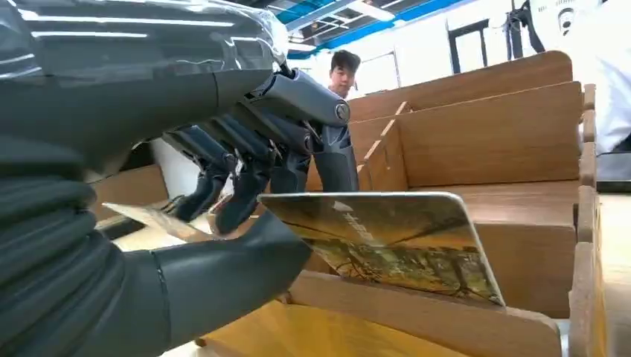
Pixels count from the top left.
1. What's the z-distance of the point at (442, 162) from the camera? Give it in cm. Roughly is fine. Tell me briefly.
About 21 centimeters.
2. Is the point at (570, 145) nearer to the point the photo was taken from than the point at (108, 198)? Answer yes or no.
yes
3. camera to the point at (420, 105) distance pls
Give it in cm. Roughly is fine. Tell me briefly.
Looks like 23 centimeters.
